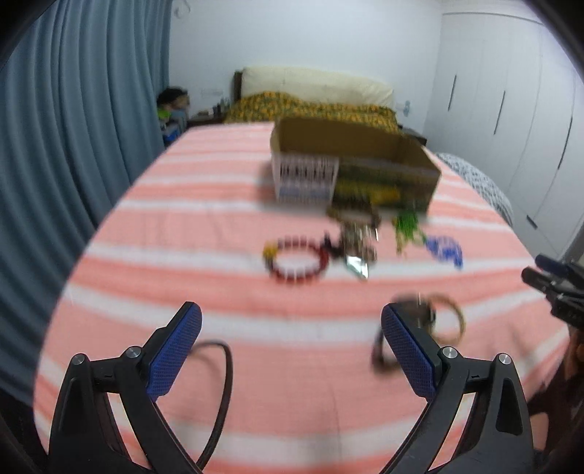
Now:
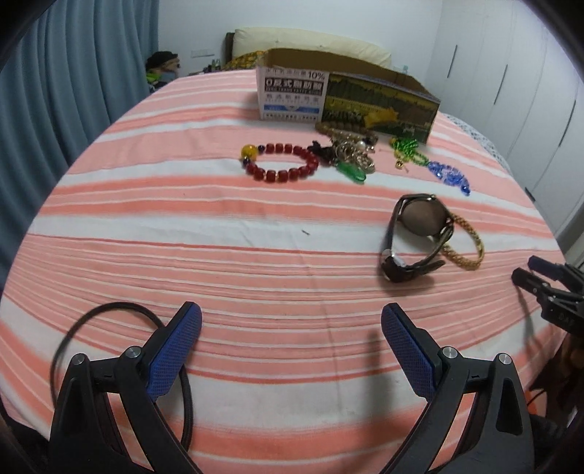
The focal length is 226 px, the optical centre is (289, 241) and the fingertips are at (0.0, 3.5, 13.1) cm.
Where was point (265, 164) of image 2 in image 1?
[284, 262]
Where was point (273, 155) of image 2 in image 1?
[291, 250]
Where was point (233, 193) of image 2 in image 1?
[259, 294]
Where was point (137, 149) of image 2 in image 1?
[164, 229]
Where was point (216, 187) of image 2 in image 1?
[244, 287]
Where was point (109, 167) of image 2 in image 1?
[140, 247]
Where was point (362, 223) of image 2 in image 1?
[364, 317]
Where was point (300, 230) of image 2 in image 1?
[314, 330]
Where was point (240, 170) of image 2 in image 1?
[263, 270]
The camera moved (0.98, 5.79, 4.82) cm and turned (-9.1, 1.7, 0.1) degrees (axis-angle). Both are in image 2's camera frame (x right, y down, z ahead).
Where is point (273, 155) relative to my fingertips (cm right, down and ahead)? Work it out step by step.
In image 1: (291, 250)
Lens distortion: too large to triangulate
Estimated depth ~ 22.2 cm
Right of the camera ~ -1.7 cm
Down from the camera ~ -8.9 cm
Offset = (right, down, depth) - fingertips = (-1.7, -8.9, 22.2) - (0.0, 3.5, 13.1) = (-1.7, -12.4, 9.1) cm
Between the fingers? no
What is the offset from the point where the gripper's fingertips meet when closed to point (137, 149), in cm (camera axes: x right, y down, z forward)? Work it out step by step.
In image 1: (164, 229)
Lens distortion: too large to triangulate
Estimated depth ~ 22.4 cm
Right of the camera ~ -19.6 cm
Down from the camera ~ -11.8 cm
Offset = (right, down, depth) - fingertips = (-19.6, -11.8, 22.4) - (0.0, 3.5, 13.1) = (-19.6, -15.3, 9.3) cm
Between the fingers? no
